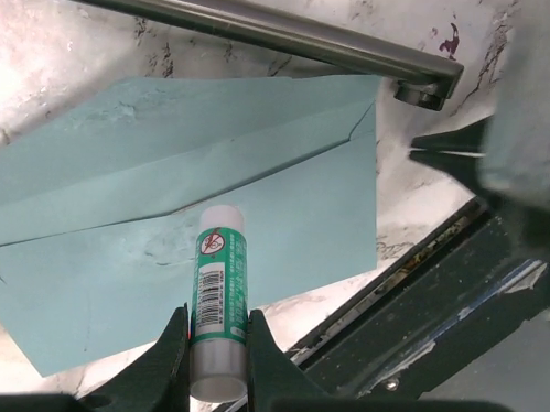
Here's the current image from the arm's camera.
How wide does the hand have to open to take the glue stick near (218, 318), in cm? ~1.8cm
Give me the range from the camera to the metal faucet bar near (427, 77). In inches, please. ~7.4in
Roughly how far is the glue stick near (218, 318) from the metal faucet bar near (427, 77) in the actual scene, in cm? ~14.2cm
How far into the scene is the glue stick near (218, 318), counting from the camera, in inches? ~5.3in
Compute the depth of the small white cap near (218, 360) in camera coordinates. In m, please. ~0.126m
